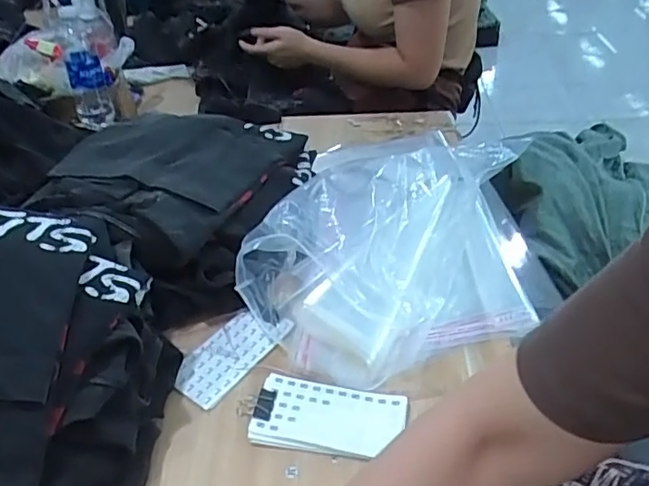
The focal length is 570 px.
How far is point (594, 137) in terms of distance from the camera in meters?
1.689

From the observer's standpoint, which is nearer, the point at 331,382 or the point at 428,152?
the point at 331,382

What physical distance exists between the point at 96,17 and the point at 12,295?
2.981 feet

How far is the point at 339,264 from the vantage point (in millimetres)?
600

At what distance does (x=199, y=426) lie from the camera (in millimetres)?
553

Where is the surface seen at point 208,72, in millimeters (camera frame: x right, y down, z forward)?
(-256, -377, 1260)

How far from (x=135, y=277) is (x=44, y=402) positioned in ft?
0.472

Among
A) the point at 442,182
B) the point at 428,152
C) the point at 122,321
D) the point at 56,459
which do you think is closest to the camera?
the point at 56,459

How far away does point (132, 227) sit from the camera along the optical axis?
64.8 centimetres

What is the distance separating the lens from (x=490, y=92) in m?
2.641

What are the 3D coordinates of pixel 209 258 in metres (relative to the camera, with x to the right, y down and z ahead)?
(-0.128, 0.018, 0.636)

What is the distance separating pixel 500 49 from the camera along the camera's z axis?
104.81 inches

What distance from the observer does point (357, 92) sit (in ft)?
3.786

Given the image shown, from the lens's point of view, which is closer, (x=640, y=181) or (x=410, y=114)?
(x=410, y=114)

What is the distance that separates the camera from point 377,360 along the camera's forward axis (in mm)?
582

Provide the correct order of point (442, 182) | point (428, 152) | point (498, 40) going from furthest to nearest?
point (498, 40) > point (442, 182) > point (428, 152)

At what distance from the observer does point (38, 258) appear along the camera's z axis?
1.729 feet

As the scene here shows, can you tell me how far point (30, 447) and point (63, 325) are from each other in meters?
0.098

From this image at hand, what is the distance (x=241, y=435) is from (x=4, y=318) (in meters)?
0.233

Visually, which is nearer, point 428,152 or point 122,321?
point 122,321

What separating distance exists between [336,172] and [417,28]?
376 millimetres

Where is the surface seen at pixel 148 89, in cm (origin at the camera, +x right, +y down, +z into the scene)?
(-38.0, -33.2, 123.5)

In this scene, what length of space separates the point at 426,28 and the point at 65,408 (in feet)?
2.670
